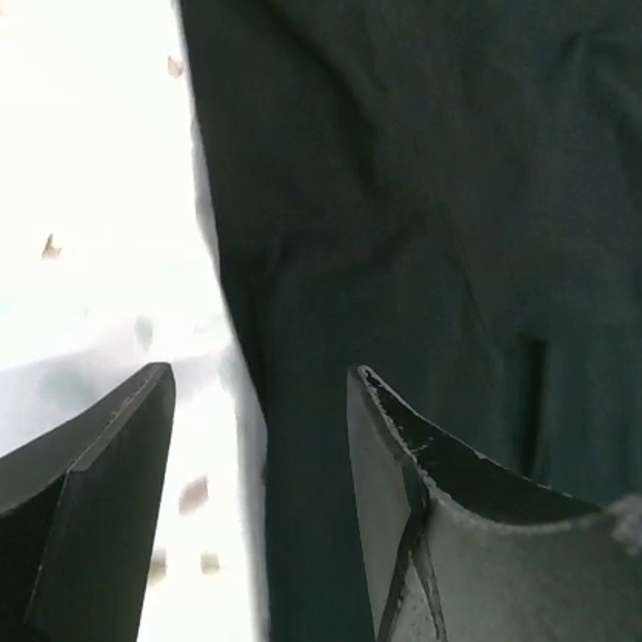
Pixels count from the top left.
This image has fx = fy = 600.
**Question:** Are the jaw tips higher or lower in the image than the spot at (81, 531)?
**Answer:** Higher

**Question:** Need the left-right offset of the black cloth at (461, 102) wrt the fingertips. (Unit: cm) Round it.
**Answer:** Right: 7 centimeters

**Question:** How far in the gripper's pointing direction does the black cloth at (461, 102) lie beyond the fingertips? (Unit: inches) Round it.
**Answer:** 4 inches

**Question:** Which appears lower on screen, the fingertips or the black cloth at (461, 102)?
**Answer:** The fingertips

